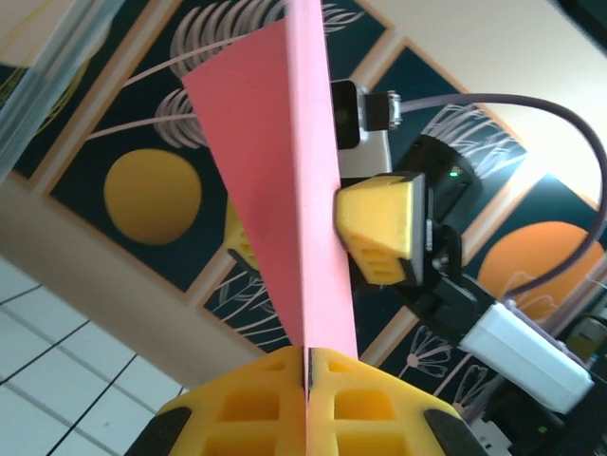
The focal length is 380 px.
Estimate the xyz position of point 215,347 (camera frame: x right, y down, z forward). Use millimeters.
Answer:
(-168, 228, 732)

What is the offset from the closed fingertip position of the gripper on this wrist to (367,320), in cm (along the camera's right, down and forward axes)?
(12.4, 13.8, 62.3)

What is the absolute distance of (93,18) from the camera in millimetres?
635

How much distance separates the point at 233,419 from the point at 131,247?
27.78 inches

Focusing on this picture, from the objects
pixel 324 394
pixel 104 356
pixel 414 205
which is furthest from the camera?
pixel 104 356

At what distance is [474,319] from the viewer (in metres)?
0.311

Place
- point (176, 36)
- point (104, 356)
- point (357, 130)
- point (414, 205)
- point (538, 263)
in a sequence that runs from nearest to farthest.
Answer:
point (414, 205), point (357, 130), point (104, 356), point (176, 36), point (538, 263)

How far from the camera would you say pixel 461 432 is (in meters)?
0.057

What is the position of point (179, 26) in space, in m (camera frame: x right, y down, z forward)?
(-0.214, -0.357, 0.651)

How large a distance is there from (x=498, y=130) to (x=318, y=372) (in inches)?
28.71

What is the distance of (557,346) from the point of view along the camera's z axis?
368 millimetres

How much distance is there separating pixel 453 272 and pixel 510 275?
0.500 meters

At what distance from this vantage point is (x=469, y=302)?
0.300 meters

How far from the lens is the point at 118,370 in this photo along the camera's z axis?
1.961ft

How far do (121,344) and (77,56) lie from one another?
51.0cm

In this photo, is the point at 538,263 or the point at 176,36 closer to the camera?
the point at 176,36

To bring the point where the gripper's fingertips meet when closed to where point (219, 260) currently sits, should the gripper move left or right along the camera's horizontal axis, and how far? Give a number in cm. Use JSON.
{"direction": "left", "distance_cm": 15.8}

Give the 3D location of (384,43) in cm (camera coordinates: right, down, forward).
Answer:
(14.5, -32.7, 65.4)

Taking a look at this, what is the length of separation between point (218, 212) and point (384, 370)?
44.3 centimetres

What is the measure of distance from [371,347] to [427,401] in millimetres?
697

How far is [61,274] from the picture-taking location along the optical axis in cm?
69.3

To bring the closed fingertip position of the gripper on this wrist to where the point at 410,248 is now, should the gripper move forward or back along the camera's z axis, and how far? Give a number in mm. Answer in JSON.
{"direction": "forward", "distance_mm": 66}

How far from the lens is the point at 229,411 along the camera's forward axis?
6.9 cm

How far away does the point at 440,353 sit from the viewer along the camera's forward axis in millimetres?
731

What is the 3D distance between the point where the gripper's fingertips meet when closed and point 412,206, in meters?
0.095

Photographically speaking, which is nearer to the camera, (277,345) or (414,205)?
(414,205)

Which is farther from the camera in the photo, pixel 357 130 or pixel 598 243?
pixel 598 243
